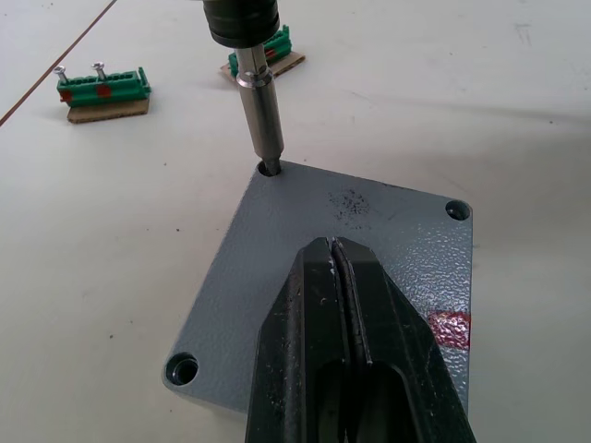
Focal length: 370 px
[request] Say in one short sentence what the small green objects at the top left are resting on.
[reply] They are resting on pieces of brown cardboard.
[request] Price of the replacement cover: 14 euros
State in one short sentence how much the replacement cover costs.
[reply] The replacement cover costs 14 euros.
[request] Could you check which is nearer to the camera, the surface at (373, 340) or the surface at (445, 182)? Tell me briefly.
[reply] The surface at (373, 340) is the nearer one.
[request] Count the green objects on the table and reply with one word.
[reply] Two
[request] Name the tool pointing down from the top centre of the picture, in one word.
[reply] Screwdriver
